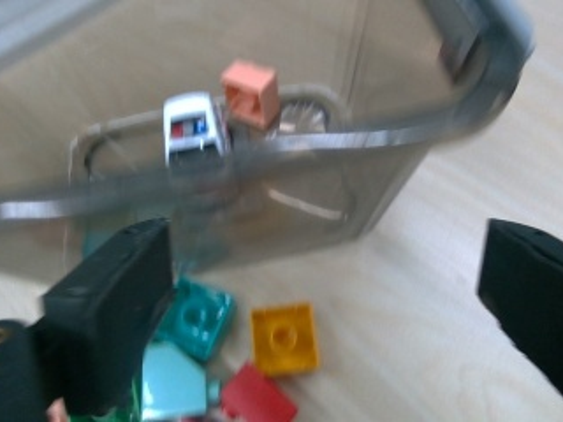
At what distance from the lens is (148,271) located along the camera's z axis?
0.079m

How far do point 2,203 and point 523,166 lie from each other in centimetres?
27.8

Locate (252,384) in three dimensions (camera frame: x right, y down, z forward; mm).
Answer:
(-13, 77, 171)

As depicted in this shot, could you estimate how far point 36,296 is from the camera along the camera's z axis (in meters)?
0.227

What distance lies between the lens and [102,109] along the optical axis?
0.287m

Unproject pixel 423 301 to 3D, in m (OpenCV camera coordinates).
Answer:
(0.080, 0.051, 0.214)

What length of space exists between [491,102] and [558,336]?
2.77 inches

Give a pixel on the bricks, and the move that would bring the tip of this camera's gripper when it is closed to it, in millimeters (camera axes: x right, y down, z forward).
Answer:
(284, 340), offset (-10, 58, 79)

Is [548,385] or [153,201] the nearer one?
[153,201]

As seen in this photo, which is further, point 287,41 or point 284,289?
point 287,41

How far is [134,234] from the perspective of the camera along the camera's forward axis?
8.4 centimetres

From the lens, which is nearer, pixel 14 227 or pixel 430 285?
pixel 14 227

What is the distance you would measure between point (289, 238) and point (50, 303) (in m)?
0.143

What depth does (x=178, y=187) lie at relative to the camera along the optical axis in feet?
0.339

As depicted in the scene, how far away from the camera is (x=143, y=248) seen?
0.254ft

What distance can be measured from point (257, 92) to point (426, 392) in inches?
7.76

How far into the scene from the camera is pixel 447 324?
208 mm

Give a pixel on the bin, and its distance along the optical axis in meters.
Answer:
[412, 132], 0.107 meters

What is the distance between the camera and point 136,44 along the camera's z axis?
31.7 cm
